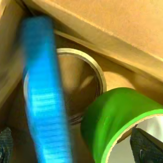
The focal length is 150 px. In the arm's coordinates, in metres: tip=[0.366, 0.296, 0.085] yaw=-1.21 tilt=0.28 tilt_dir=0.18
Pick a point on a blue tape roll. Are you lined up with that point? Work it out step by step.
Blue tape roll: at (44, 90)
Where the gripper would land: (69, 97)
Error right in the image ≈ -0.019 m
Error up in the image ≈ 0.027 m
Image right, in the arm's axes = (cos(yaw), sin(yaw)) = (cos(-1.21), sin(-1.21)) = (0.353, -0.936)
Image up, in the arm's axes = (-sin(yaw), cos(yaw)) = (0.936, 0.353)
Move = error right · image right + error up · image up = -0.019 · (0.353, -0.936) + 0.027 · (0.936, 0.353) = (0.019, 0.027) m
New position = tip + move = (0.366, 0.296) + (0.019, 0.027) = (0.385, 0.323) m
Length of the move = √(0.019² + 0.027²) = 0.033 m
Lined up (within 0.02 m)? 0.033 ≥ 0.02, so no
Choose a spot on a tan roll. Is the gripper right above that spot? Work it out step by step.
Tan roll: at (80, 81)
Where the gripper would land: (69, 97)
Error right in the image ≈ 0.014 m
Error up in the image ≈ 0.020 m
Image right, in the arm's axes = (cos(yaw), sin(yaw)) = (cos(-1.21), sin(-1.21)) = (0.353, -0.936)
Image up, in the arm's axes = (-sin(yaw), cos(yaw)) = (0.936, 0.353)
Move = error right · image right + error up · image up = 0.014 · (0.353, -0.936) + 0.020 · (0.936, 0.353) = (0.024, -0.006) m
New position = tip + move = (0.366, 0.296) + (0.024, -0.006) = (0.390, 0.290) m
Length of the move = √(0.024² + (-0.006)²) = 0.025 m
Lined up (within 0.02 m)? 0.025 ≥ 0.02, so no
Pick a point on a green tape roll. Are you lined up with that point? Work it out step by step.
Green tape roll: at (123, 117)
Where the gripper would land: (69, 97)
Error right in the image ≈ 0.044 m
Error up in the image ≈ 0.000 m
Image right, in the arm's axes = (cos(yaw), sin(yaw)) = (cos(-1.21), sin(-1.21)) = (0.353, -0.936)
Image up, in the arm's axes = (-sin(yaw), cos(yaw)) = (0.936, 0.353)
Move = error right · image right + error up · image up = 0.044 · (0.353, -0.936) + 0.000 · (0.936, 0.353) = (0.016, -0.041) m
New position = tip + move = (0.366, 0.296) + (0.016, -0.041) = (0.382, 0.255) m
Length of the move = √(0.016² + (-0.041)²) = 0.044 m
Lined up (within 0.02 m)? 0.044 ≥ 0.02, so no
